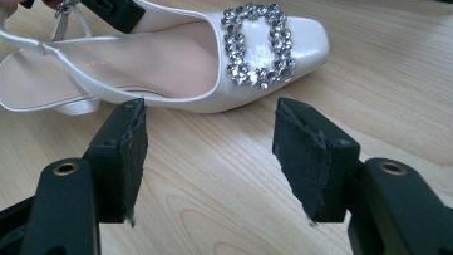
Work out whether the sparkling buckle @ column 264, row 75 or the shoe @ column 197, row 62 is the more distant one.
The shoe
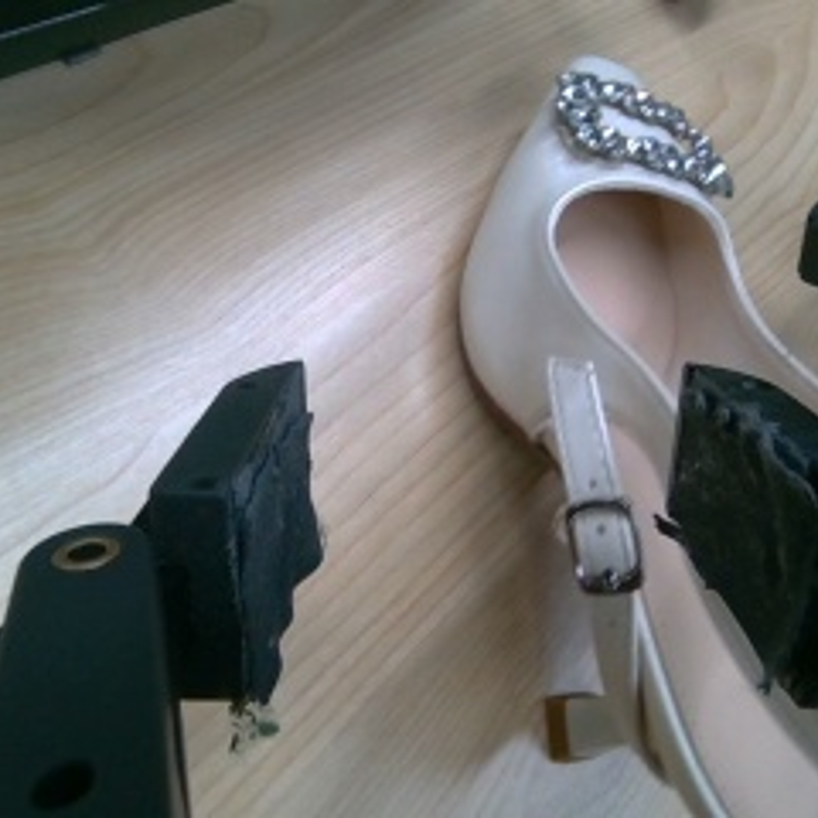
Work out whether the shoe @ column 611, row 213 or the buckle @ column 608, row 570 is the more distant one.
The shoe
